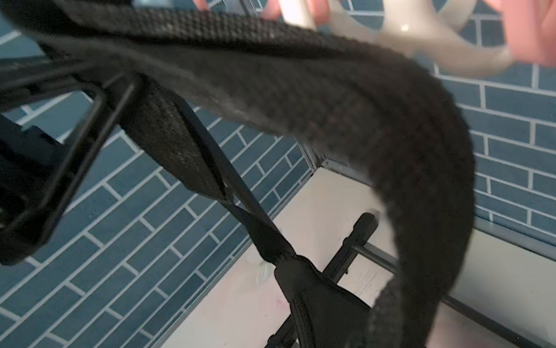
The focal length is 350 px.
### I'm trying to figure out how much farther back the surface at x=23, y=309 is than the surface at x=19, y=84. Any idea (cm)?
47.8 cm

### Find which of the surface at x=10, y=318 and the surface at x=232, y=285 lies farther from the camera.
The surface at x=232, y=285

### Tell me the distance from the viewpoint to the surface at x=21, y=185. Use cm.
14.9 cm

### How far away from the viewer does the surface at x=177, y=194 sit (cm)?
68.5 cm

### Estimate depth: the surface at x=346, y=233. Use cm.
64.7 cm

